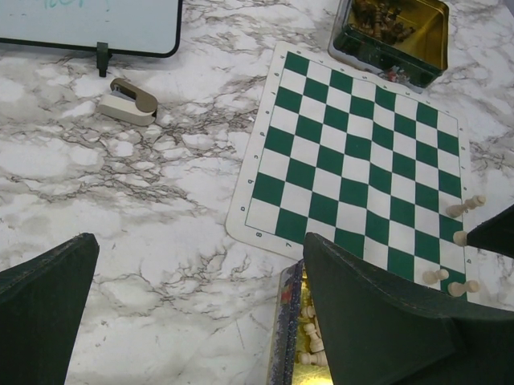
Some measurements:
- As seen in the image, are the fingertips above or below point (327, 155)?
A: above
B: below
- B
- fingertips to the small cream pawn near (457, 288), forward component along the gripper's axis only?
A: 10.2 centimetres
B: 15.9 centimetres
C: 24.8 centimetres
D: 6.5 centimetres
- A
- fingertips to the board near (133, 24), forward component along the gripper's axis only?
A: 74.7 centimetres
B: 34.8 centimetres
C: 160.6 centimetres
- B
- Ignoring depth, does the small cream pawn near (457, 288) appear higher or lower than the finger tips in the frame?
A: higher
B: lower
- B
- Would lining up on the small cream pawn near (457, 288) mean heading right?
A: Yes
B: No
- A
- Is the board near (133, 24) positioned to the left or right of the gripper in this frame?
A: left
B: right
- A
